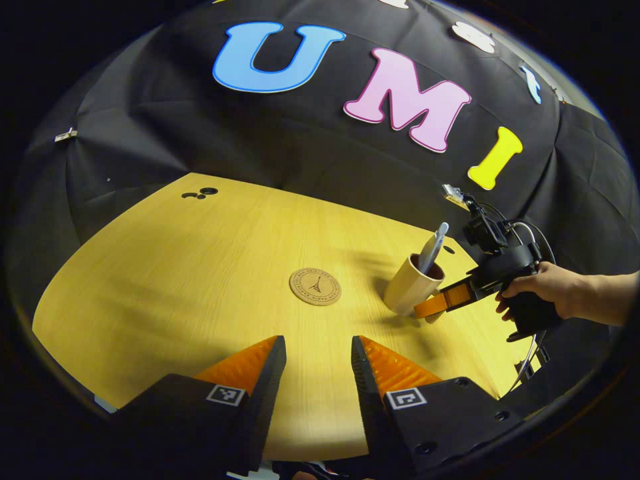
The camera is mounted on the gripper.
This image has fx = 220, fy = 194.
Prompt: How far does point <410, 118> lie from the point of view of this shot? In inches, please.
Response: Somewhere near 19.3 inches.

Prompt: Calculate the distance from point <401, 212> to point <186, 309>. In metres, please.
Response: Looks like 0.737 metres.

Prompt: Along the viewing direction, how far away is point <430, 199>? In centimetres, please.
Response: Approximately 70.2 centimetres.

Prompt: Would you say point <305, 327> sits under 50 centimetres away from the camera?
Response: yep

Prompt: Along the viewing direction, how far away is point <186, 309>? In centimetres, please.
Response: That's 23.6 centimetres.

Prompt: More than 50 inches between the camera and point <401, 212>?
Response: nope

